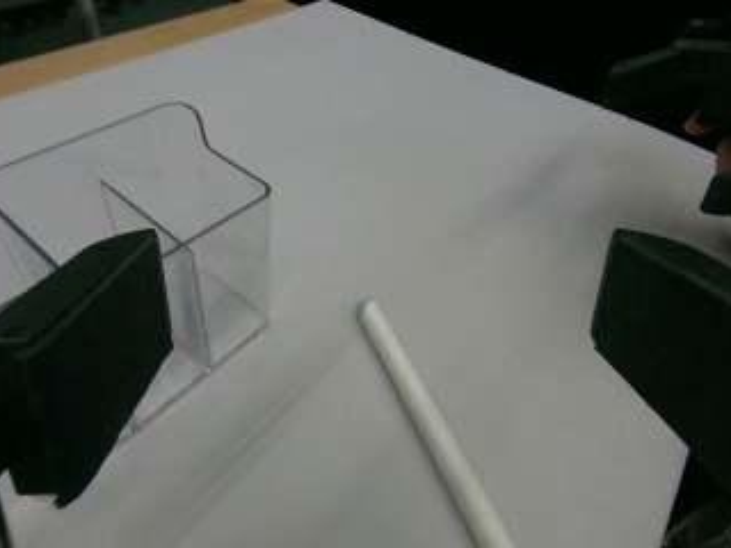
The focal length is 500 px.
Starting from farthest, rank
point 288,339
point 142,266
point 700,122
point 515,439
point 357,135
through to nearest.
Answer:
1. point 357,135
2. point 700,122
3. point 288,339
4. point 515,439
5. point 142,266

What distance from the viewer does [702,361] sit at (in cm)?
7.5

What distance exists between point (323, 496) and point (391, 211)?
0.195m

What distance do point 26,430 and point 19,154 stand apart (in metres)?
0.357

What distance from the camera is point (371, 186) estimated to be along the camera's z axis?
356 mm

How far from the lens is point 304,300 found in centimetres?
27.3

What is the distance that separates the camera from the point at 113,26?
1.989 metres

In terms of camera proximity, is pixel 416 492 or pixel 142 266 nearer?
pixel 142 266

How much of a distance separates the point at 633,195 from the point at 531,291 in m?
0.151

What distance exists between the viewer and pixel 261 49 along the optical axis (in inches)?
19.98

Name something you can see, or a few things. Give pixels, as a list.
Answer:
- clear plastic divided box (78, 229)

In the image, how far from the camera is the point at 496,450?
224 millimetres

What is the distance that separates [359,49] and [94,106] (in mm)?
276

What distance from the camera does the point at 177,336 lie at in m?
0.197

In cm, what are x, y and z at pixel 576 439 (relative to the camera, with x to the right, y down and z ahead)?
(9.7, 7.7, 23.2)

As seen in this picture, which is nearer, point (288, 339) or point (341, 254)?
point (288, 339)

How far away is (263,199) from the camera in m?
0.195

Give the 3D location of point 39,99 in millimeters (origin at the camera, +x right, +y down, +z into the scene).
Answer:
(-267, -144, 392)
